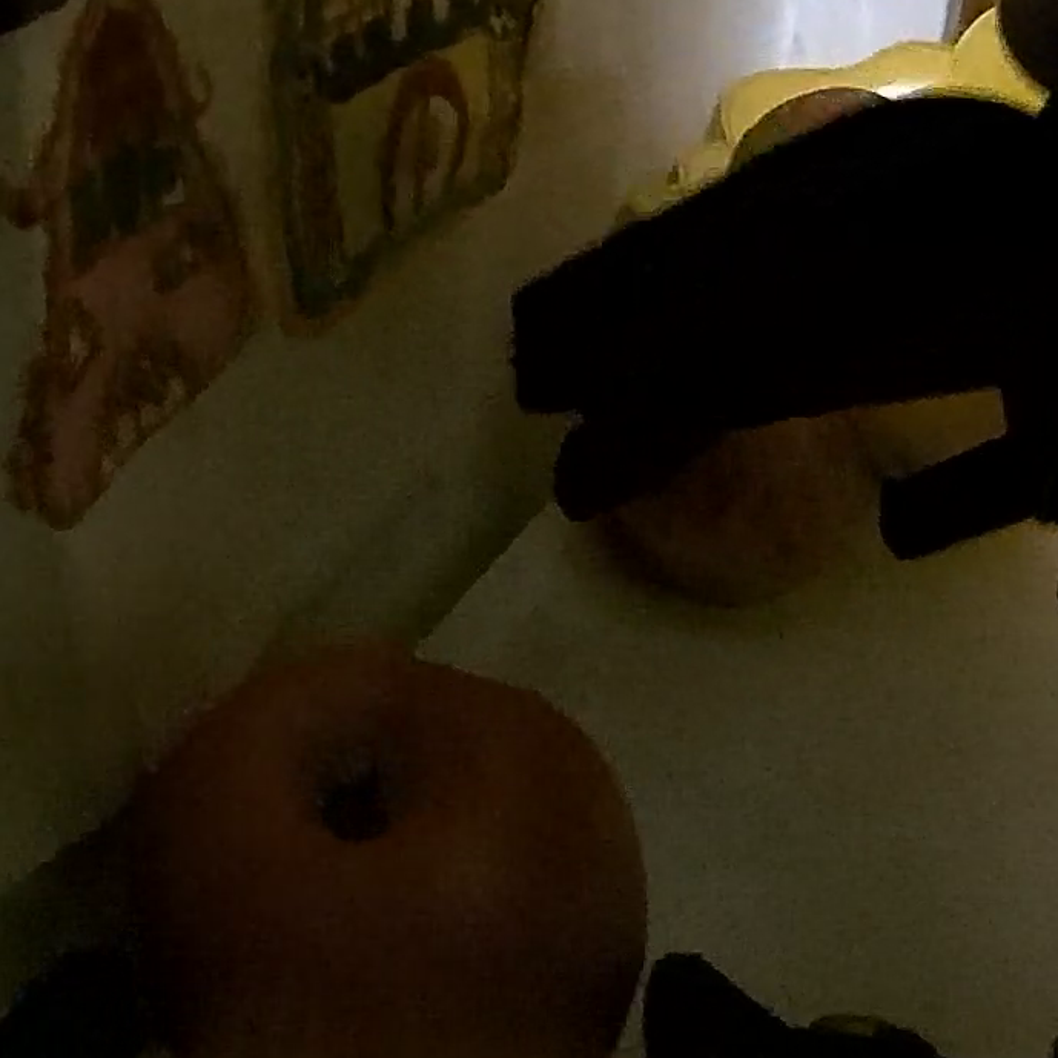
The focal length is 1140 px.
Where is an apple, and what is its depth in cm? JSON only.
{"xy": [384, 854], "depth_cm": 12.2}
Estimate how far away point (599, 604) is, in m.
0.25
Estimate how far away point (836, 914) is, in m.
0.19
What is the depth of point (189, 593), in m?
0.15
